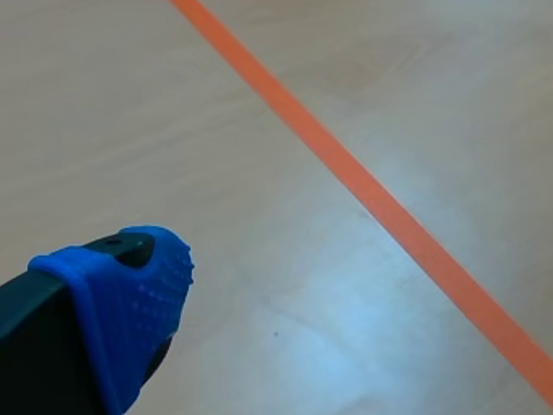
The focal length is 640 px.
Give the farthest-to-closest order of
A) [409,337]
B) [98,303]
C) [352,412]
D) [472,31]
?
[472,31]
[409,337]
[352,412]
[98,303]

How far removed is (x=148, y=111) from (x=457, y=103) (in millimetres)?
219

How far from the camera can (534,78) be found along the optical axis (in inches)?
18.42

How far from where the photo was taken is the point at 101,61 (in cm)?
50.7

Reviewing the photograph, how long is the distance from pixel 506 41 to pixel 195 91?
24.9cm

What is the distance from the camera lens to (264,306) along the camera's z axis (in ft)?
1.161

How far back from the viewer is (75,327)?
3.66 inches

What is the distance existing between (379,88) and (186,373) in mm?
251

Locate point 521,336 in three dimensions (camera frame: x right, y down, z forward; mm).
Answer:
(131, 69, 328)

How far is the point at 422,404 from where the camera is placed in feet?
1.012

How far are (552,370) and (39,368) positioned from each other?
292 mm

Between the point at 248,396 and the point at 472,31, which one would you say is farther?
the point at 472,31

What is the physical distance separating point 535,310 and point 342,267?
11.2cm

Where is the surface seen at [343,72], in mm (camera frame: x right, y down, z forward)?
(52, -102, 485)

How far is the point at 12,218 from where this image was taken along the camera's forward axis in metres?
0.410

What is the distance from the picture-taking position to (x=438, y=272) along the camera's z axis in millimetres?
359

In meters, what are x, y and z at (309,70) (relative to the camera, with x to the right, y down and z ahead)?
(0.026, -0.103, 0.488)

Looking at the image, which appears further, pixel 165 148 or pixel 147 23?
pixel 147 23

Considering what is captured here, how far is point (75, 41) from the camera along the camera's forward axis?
0.526 metres

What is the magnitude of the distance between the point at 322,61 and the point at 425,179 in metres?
0.142

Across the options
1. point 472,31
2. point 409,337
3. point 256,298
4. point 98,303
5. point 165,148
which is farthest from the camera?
point 472,31

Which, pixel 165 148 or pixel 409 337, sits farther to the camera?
pixel 165 148

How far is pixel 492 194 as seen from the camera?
395mm
